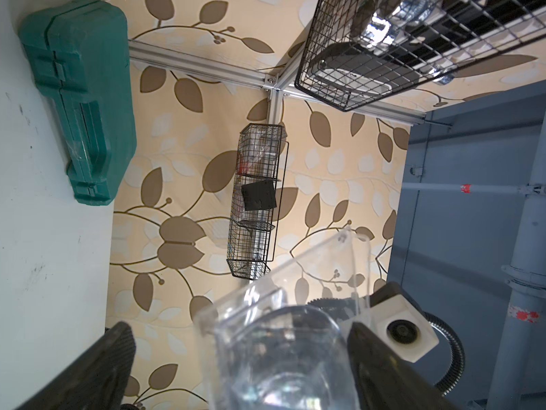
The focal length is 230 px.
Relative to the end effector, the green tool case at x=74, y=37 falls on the left.
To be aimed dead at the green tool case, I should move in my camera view up.
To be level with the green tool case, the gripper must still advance 22.7 cm.
